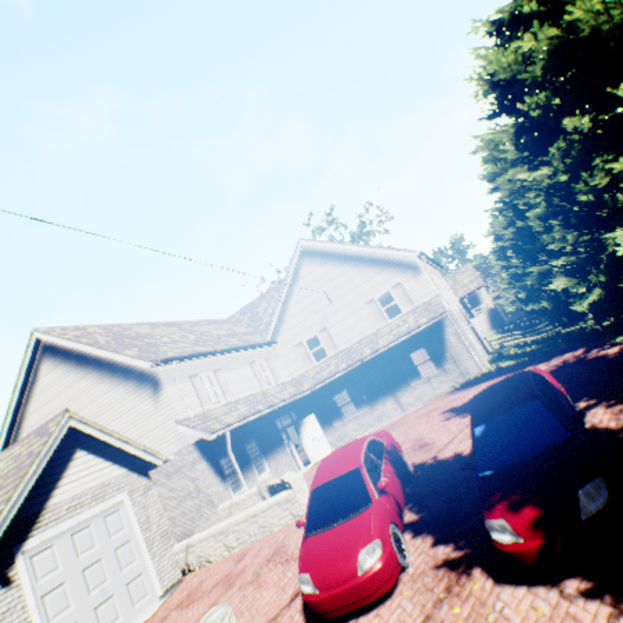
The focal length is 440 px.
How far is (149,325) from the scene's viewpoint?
84.8 feet

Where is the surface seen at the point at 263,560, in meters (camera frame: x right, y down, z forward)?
(-1.22, 6.12, 11.73)

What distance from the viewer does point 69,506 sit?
1248 centimetres

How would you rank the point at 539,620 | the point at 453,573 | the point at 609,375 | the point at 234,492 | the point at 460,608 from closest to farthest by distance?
the point at 539,620 < the point at 460,608 < the point at 453,573 < the point at 609,375 < the point at 234,492

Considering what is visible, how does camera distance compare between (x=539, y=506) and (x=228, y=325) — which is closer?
(x=539, y=506)

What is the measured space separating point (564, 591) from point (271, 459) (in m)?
16.3

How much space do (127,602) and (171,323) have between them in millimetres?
16996

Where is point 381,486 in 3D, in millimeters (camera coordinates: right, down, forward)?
(1390, 3426, 9218)

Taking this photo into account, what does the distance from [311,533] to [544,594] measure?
14.2ft

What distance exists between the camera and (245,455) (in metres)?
19.8

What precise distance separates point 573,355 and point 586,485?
8794mm

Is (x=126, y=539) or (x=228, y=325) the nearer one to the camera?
(x=126, y=539)

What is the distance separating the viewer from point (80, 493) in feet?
42.3

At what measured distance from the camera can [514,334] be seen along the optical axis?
4708cm

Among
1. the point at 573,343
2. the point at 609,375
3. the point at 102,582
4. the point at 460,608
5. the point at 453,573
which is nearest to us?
the point at 460,608

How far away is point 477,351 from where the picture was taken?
23590 mm

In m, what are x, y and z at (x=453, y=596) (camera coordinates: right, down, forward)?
(2.15, 4.26, 7.23)

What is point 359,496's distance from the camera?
921cm

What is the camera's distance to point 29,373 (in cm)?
2066

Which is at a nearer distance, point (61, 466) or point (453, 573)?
point (453, 573)

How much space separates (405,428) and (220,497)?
7403 millimetres

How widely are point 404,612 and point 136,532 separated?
934 centimetres

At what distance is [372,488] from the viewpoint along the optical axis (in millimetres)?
9268
